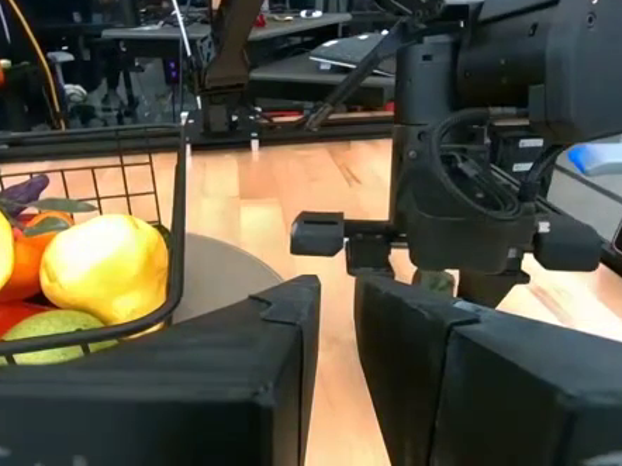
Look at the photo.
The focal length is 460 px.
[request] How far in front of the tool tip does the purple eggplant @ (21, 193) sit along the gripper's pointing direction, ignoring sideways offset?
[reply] Roughly 24.1 centimeters
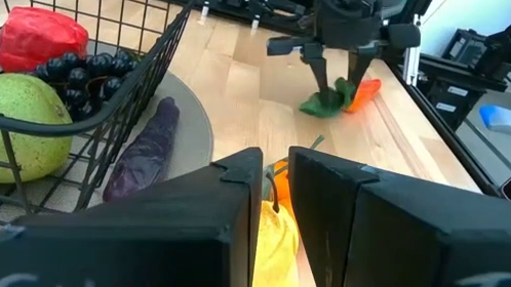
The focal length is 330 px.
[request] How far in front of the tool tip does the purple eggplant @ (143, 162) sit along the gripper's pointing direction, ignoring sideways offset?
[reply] Roughly 12.0 centimeters
